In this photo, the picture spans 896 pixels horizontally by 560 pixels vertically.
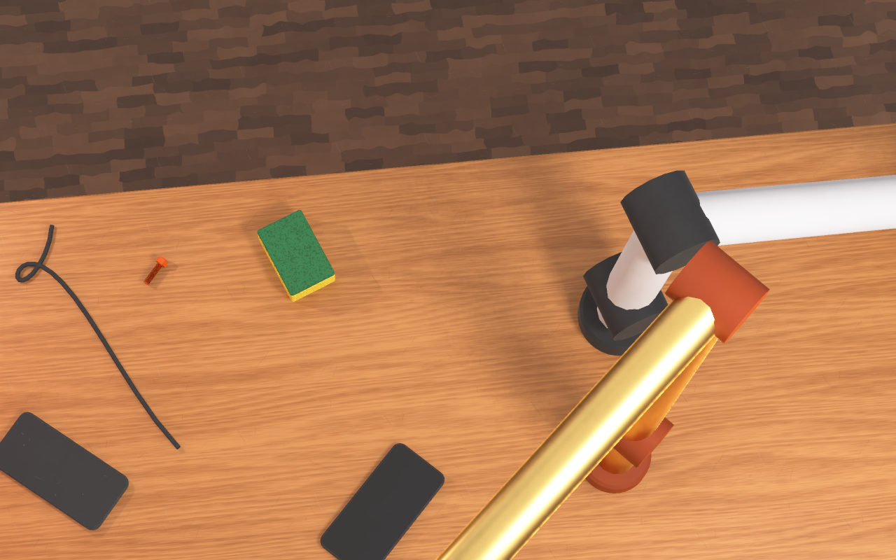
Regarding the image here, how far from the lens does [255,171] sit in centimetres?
340.2

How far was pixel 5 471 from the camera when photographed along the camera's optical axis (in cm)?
239.1

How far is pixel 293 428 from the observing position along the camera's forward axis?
95.33 inches

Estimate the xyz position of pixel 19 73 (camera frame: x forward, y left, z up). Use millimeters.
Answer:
(3440, 729, 351)

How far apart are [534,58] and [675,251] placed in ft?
4.712

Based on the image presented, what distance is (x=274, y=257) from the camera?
2443 millimetres

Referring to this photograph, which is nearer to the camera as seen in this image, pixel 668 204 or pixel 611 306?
pixel 668 204

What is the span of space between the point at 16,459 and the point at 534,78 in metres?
1.372

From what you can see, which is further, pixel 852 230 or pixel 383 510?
pixel 383 510

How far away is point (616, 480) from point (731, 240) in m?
0.384

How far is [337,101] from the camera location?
3440 millimetres

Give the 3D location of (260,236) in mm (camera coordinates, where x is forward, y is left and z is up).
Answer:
(2451, 228, 52)

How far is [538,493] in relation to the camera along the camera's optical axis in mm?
1769

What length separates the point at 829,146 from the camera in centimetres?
253.5

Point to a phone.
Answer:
[61,471]

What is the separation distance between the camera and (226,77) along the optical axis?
3447 mm

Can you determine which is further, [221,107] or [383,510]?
[221,107]

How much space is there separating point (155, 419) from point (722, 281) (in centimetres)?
87.3
